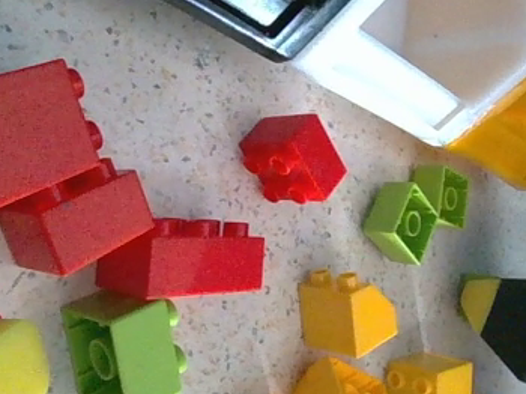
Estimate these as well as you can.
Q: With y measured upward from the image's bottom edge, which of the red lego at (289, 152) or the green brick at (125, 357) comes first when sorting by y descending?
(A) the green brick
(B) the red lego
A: (B) the red lego
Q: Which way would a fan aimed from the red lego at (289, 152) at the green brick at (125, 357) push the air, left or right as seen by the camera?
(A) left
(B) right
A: (A) left
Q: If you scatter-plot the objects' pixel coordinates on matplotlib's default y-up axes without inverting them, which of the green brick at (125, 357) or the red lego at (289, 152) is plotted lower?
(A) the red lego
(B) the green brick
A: (A) the red lego
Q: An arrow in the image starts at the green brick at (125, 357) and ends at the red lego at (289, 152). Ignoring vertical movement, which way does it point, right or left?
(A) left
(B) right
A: (B) right
